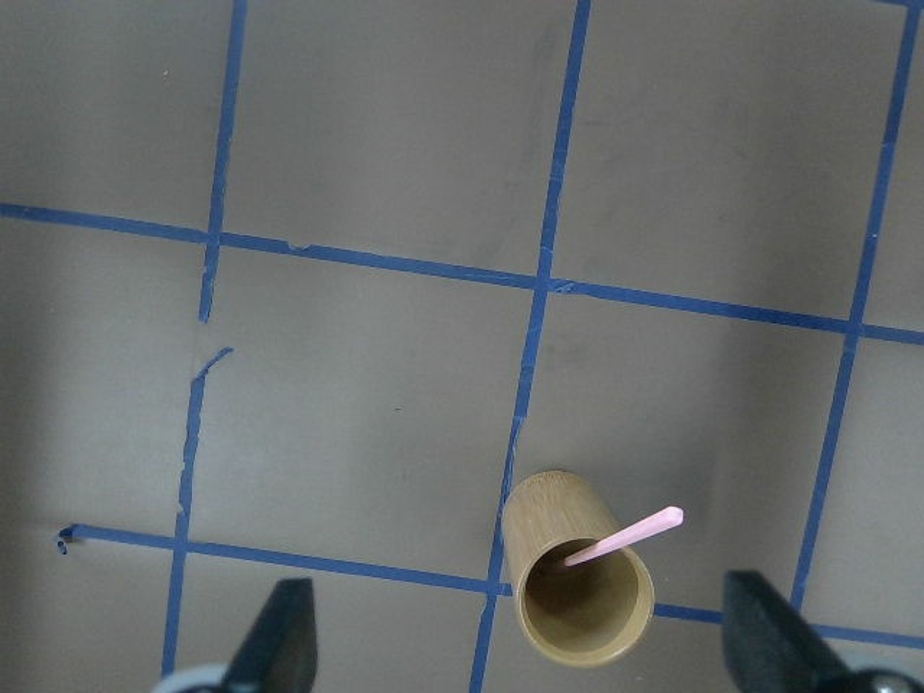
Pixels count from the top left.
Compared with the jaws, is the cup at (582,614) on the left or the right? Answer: Right
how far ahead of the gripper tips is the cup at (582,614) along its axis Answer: 26.9 cm
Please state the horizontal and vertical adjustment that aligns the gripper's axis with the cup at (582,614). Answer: Right 6.4 cm, then down 14.4 cm
